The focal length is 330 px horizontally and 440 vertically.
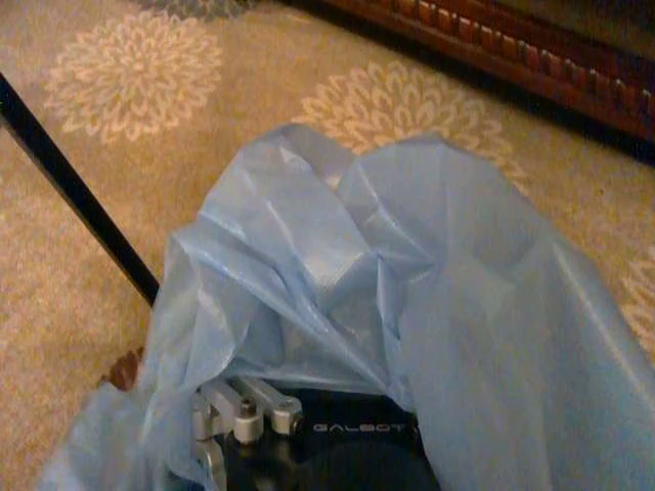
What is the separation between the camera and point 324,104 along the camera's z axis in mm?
672

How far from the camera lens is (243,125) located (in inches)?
24.79

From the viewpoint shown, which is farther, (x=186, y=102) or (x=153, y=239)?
(x=186, y=102)

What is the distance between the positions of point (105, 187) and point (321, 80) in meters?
0.433

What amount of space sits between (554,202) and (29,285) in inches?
33.28

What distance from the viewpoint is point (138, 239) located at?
1.644ft

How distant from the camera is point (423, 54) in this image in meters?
0.761

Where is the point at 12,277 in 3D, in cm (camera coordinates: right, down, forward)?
(-44.6, 3.0, 45.6)

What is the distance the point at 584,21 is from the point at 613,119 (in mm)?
141

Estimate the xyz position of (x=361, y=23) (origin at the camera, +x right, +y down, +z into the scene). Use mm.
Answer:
(70, -410, 799)

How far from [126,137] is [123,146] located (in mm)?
18

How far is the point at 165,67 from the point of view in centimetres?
67.9

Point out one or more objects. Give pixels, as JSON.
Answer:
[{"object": "film", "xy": [409, 297]}]

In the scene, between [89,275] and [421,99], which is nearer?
[89,275]

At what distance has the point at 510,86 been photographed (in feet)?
2.411

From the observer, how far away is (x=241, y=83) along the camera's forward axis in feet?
2.233

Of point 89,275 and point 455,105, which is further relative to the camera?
point 455,105

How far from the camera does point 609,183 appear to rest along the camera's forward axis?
63.1 cm
